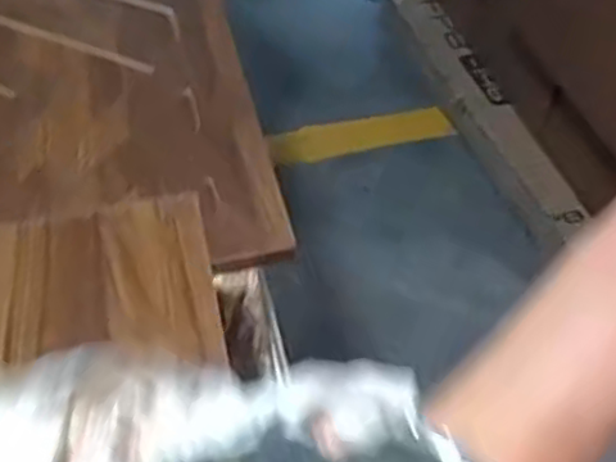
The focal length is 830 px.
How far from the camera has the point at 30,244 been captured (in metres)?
0.42

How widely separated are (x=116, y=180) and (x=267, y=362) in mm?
191

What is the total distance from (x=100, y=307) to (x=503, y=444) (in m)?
0.20

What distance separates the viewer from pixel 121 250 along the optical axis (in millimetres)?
418

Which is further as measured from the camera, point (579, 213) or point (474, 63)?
point (474, 63)

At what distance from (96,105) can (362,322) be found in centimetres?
109.6

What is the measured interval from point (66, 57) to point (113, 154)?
0.461 feet

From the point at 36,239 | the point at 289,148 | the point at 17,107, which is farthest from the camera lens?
the point at 289,148

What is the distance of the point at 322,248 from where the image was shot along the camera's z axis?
175.0cm

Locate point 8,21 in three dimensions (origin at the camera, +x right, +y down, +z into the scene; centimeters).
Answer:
(-27.5, -19.2, 74.0)

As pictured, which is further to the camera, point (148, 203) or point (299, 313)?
point (299, 313)

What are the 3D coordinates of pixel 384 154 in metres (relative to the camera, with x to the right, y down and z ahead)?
(0.176, -0.178, 1.944)

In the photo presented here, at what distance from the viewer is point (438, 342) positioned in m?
1.69

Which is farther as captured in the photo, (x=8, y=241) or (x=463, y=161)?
(x=463, y=161)

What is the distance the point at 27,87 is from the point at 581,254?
50.8 cm

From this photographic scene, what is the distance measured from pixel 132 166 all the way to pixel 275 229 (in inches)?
5.07

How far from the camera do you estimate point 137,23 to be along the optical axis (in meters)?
0.74

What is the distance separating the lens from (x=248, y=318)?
0.52 metres

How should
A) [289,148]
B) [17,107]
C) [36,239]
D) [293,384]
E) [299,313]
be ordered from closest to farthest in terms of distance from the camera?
1. [293,384]
2. [36,239]
3. [17,107]
4. [299,313]
5. [289,148]

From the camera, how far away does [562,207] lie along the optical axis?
1719 millimetres

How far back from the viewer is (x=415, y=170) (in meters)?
1.93

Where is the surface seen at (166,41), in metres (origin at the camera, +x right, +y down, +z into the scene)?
(-0.123, -0.165, 0.712)

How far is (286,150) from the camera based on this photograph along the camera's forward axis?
75.27 inches
